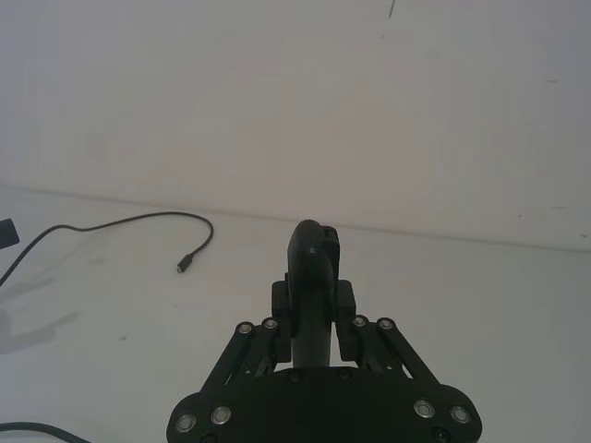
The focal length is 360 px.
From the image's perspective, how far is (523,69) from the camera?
46.8 centimetres

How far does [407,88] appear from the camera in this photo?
509mm

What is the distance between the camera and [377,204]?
0.61 meters

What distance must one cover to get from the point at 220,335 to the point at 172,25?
17.74 inches

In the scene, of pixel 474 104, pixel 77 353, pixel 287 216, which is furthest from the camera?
pixel 287 216

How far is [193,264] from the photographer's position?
1.741 feet

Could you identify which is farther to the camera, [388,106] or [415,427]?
[388,106]

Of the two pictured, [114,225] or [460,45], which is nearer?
[460,45]

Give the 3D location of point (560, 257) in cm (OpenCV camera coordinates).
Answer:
(41.6, 5.8, 56.8)

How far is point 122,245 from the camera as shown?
1.857 ft

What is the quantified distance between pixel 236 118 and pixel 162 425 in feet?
1.44

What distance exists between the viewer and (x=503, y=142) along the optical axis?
1.707 feet

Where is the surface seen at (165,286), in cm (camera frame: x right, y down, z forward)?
(-17.7, 8.8, 48.8)

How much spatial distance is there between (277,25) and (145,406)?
1.626 feet

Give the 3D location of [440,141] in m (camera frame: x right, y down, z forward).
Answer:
(0.214, -0.119, 0.538)

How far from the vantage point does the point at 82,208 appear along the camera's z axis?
26.61 inches

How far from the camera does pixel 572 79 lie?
18.24 inches

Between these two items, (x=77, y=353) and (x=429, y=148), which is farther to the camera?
(x=429, y=148)

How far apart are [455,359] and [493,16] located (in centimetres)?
41.8

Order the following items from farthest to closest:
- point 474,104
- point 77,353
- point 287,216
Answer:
point 287,216 > point 474,104 > point 77,353

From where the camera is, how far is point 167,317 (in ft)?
1.45

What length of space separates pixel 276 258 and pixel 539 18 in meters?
0.46

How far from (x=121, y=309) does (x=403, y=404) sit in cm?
43.4
